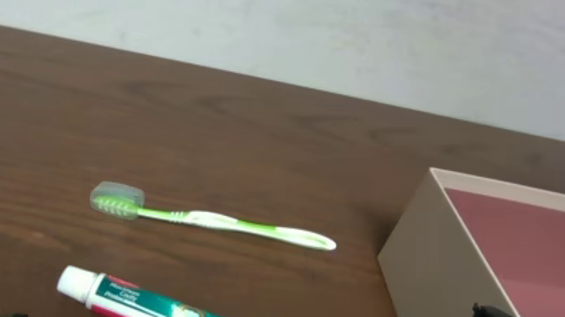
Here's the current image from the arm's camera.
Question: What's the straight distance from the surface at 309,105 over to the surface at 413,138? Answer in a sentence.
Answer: That's roughly 13.7 cm.

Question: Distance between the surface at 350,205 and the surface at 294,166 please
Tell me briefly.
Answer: Best guess: 6.8 cm.

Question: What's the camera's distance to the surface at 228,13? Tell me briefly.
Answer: Around 55.7 cm.

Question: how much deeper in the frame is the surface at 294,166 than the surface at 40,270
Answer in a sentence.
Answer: It's 18.7 cm deeper.

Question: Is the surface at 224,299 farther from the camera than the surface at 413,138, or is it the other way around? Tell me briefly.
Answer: The surface at 413,138, I'd say.

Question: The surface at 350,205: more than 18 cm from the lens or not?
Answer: Yes

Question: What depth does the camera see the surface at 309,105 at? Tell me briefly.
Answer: Roughly 58.3 cm from the viewpoint.

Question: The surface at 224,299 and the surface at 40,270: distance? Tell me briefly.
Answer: Looks like 11.7 cm.

